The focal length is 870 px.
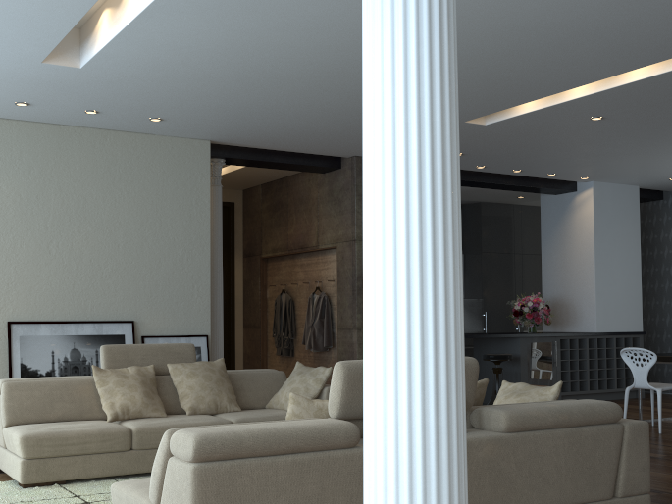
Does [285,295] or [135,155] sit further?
[285,295]

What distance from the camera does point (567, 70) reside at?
21.8ft

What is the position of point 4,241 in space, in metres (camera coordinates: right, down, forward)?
(-3.02, -0.09, 7.84)

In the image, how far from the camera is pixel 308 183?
35.5ft

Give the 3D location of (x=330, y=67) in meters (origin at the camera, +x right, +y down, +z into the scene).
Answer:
(-0.04, -1.37, 6.48)

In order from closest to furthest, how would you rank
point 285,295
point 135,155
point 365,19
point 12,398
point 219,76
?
point 365,19 < point 12,398 < point 219,76 < point 135,155 < point 285,295

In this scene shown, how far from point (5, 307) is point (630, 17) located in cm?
569

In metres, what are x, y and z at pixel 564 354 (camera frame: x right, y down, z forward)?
(3.05, 1.37, 11.66)

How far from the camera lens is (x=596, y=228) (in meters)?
12.0

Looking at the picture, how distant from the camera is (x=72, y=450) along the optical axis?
5.86 meters

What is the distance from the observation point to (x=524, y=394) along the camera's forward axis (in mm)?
5003

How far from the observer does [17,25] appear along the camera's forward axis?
5.47 meters

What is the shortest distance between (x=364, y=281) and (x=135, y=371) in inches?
218

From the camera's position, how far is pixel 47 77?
6.65 m

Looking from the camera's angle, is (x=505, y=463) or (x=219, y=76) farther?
(x=219, y=76)

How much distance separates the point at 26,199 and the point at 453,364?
23.7ft

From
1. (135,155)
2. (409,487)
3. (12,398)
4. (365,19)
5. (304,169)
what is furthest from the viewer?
(304,169)

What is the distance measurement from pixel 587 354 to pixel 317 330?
3.85 m

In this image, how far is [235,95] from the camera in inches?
285

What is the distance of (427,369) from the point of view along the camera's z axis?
56.2 inches

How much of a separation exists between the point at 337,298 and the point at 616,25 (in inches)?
205

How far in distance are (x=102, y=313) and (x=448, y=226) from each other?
7248 millimetres

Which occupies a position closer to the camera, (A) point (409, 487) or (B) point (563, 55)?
(A) point (409, 487)
